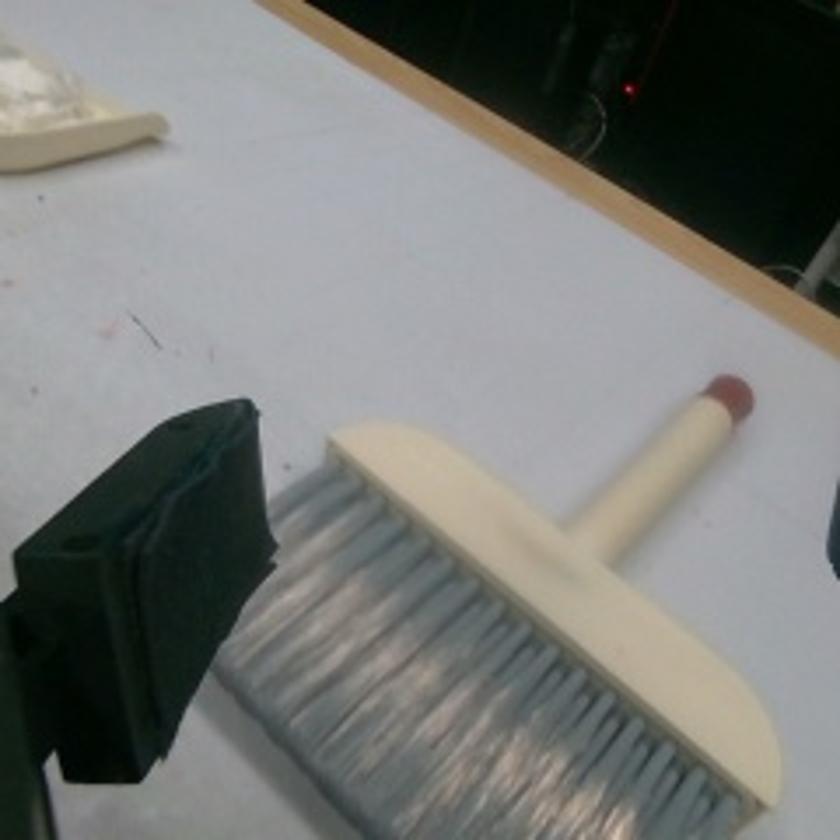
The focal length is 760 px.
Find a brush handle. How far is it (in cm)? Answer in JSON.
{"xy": [607, 530], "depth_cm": 25.2}
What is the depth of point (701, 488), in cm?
30.8
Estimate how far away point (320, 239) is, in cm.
36.0
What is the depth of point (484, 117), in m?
0.591
